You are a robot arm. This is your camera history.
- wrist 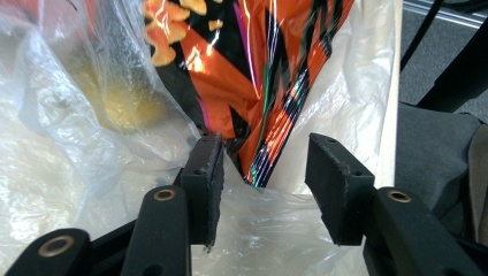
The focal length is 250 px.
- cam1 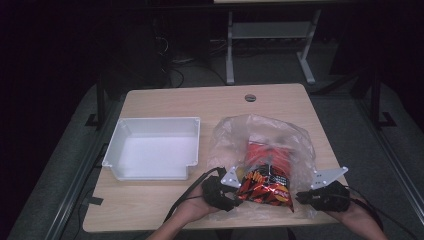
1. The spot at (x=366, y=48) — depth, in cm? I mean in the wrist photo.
It's 17.2 cm away.
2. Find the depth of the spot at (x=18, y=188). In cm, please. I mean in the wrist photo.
13.4 cm or so.
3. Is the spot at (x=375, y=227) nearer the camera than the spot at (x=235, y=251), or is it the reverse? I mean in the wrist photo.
Going with the spot at (x=375, y=227).
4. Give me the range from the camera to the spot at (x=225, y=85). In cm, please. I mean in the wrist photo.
Around 10.8 cm.
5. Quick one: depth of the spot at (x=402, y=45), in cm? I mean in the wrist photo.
The camera is 98.9 cm from the spot at (x=402, y=45).
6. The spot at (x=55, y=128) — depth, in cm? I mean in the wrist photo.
I'd say 14.4 cm.
